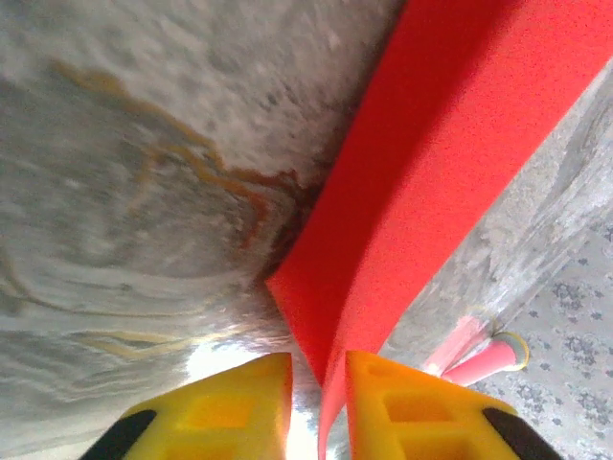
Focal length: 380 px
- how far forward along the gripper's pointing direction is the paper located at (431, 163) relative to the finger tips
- Still 2.5 centimeters.
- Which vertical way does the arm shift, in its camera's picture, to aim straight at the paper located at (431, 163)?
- Up, in its own frame.
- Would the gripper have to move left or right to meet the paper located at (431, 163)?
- Confirmed: right.
